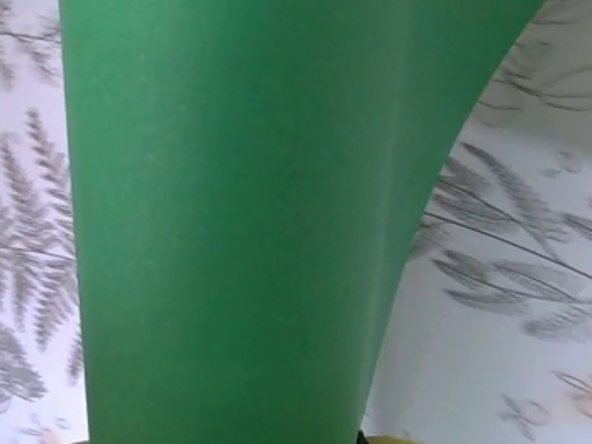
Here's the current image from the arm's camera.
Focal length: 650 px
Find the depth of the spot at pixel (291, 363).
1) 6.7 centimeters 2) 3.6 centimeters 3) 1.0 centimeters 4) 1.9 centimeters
1) 6.7 centimeters

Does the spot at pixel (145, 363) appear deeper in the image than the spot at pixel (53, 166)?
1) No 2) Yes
1) No

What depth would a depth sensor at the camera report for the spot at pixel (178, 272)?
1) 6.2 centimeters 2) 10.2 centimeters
1) 6.2 centimeters

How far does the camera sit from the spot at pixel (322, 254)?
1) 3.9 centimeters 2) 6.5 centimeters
2) 6.5 centimeters

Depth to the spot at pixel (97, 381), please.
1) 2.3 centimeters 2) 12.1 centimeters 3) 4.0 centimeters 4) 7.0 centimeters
4) 7.0 centimeters

